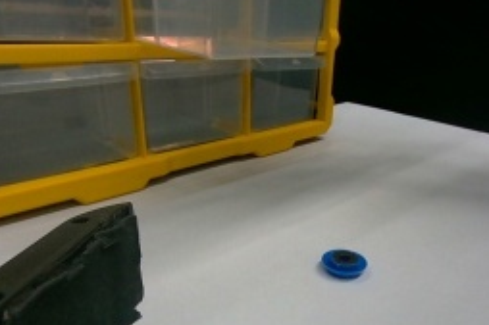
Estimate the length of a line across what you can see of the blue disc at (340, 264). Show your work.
True size ~ 2.8 cm
Edges: (322, 264), (366, 264)
Size in pixels = 366 - 322 = 44 px
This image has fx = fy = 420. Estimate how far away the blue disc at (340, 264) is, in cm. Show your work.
Depth = focal length * true size / size in pixels = 420 * 2.8 / 44 = 26.7 cm
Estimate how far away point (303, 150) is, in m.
0.491
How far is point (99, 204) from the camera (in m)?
0.333
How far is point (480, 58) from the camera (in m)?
0.652
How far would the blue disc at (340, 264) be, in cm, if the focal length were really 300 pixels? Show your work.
Depth = focal length * true size / size in pixels = 300 * 2.8 / 44 = 19.1 cm
